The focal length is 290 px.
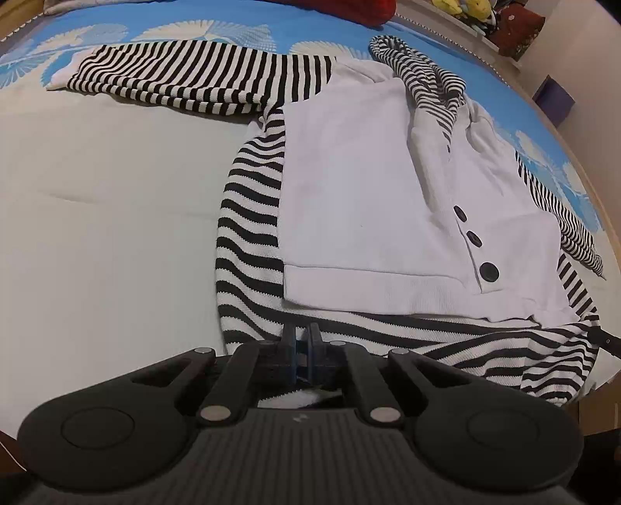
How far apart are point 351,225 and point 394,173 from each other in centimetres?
10.6

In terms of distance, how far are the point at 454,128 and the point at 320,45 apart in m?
0.32

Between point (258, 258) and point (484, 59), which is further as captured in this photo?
point (484, 59)

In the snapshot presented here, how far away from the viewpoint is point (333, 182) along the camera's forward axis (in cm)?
25.9

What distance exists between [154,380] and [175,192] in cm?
18.7

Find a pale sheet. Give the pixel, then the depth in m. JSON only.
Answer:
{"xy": [108, 218], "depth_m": 0.196}

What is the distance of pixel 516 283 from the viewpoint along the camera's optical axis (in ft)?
0.92

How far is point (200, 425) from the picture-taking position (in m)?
0.06

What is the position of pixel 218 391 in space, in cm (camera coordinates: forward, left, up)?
(7.0, 2.3, -3.5)

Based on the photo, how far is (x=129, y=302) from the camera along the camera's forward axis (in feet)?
0.56

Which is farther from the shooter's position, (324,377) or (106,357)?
(106,357)

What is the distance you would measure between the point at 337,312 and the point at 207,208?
0.428 feet

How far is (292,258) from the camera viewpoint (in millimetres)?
206

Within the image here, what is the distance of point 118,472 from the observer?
0.04 metres

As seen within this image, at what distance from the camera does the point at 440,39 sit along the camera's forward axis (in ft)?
2.88

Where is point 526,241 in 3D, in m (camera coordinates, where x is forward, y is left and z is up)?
(0.322, -0.314, 0.027)

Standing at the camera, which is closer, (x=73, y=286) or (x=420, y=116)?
(x=73, y=286)

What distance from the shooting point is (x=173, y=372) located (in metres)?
0.08
